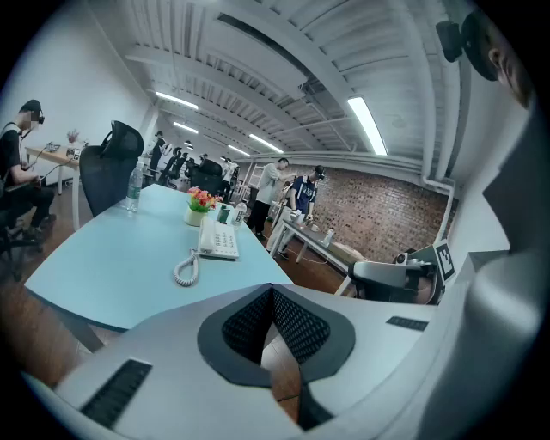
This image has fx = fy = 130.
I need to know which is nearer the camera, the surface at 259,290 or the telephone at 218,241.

That would be the surface at 259,290.

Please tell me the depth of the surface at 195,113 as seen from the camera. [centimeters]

Its depth is about 345.1 cm.

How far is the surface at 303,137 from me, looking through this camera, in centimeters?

Its depth is about 311.0 cm.

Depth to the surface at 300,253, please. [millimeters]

Maybe 2403 mm.

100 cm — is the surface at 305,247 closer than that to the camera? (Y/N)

N

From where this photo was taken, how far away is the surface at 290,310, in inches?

3.0 in from the camera.

